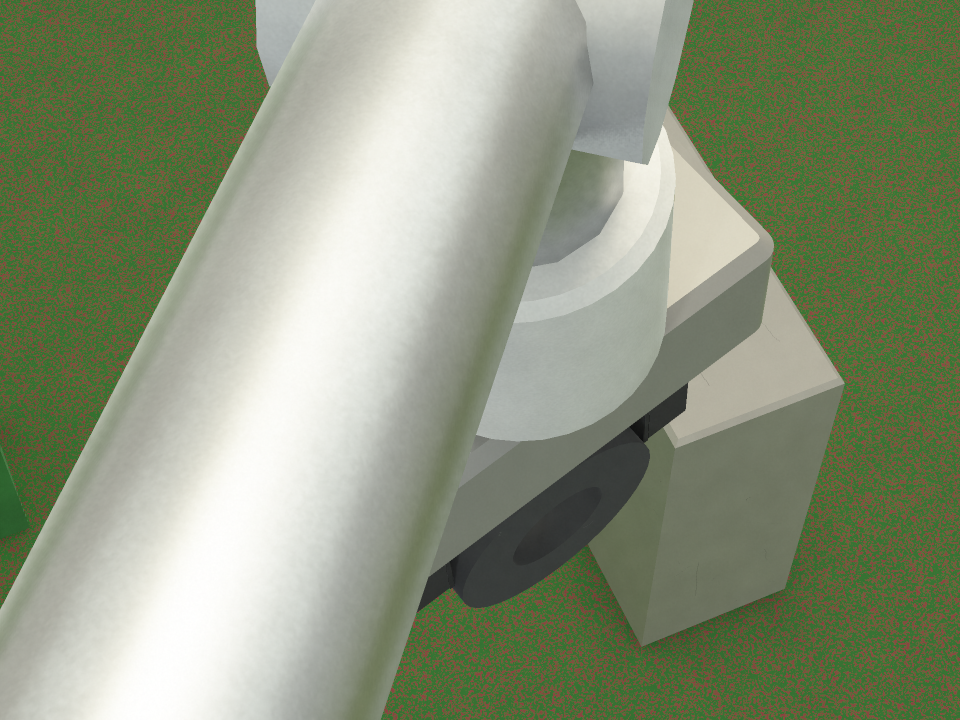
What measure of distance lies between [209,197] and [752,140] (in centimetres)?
52.4

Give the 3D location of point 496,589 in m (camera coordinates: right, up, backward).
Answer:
(0.005, -0.065, -0.565)

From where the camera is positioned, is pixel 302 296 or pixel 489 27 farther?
pixel 489 27

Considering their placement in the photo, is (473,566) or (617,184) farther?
(473,566)

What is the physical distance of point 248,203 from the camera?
262mm

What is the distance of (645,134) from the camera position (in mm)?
323

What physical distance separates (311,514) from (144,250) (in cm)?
165.9

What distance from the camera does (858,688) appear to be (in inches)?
63.69

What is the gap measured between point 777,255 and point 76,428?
65.8 centimetres

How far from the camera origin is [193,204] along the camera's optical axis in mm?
1884

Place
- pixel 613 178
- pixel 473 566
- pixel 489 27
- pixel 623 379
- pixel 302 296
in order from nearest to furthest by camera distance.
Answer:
1. pixel 302 296
2. pixel 489 27
3. pixel 613 178
4. pixel 623 379
5. pixel 473 566

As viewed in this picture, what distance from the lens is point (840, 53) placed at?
1991 mm

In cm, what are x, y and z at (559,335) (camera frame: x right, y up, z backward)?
(1.6, 0.5, -39.6)

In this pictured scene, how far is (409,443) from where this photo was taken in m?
0.241

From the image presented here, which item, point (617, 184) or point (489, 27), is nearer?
point (489, 27)

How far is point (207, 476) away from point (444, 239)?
52 mm

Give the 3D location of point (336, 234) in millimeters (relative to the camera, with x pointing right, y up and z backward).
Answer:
(-18, 16, -254)

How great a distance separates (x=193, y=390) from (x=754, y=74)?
5.874ft

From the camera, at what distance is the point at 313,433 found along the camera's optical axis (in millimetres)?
232

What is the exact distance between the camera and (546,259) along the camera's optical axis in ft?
1.273

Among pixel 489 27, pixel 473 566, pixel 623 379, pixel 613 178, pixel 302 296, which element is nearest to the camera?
pixel 302 296

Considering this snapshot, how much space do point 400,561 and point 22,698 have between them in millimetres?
49

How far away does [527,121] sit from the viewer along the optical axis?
11.22 inches
